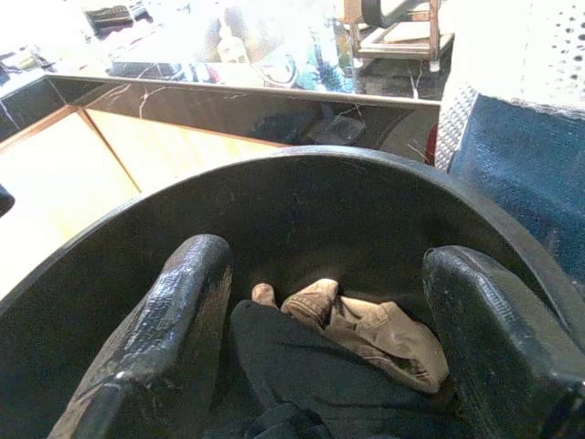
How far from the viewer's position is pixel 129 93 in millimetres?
868

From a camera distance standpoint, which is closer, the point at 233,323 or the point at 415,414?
the point at 415,414

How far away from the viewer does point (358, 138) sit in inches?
19.09

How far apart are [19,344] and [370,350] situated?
0.231m

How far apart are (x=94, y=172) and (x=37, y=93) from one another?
281 mm

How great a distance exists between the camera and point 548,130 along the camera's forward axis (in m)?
0.232

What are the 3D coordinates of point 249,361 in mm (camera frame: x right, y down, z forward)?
(-33, 106, 271)

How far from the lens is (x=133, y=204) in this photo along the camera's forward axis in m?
0.256

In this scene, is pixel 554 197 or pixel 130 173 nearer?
pixel 554 197

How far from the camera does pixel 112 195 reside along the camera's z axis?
131.2 cm

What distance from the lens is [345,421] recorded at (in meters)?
0.219

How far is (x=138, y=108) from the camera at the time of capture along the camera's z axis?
88.4cm

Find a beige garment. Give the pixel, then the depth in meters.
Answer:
(366,329), 0.292 meters

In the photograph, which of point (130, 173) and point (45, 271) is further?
point (130, 173)

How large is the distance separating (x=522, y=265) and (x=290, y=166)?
150mm

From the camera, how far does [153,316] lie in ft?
0.206

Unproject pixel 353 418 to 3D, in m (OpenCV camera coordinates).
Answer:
(0.036, 0.120, 0.219)

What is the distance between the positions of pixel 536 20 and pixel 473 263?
0.183 meters
